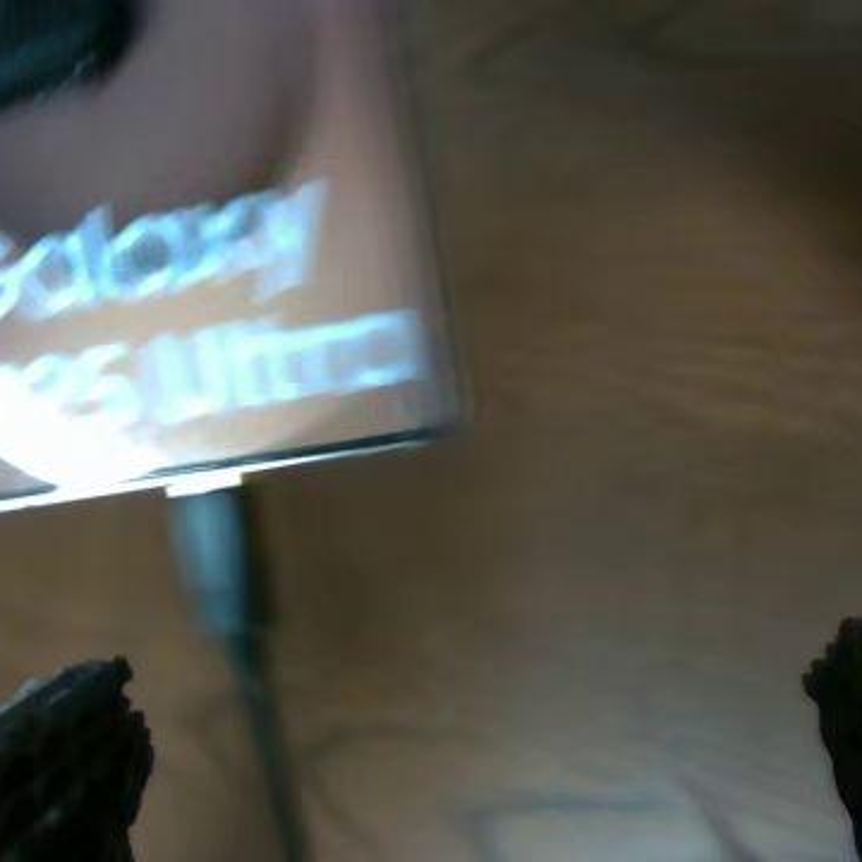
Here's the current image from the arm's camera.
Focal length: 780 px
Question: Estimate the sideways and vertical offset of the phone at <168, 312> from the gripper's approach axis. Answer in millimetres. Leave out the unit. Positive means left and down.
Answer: [39, -41]

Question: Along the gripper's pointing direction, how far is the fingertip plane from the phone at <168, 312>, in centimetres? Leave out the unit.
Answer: 3.3

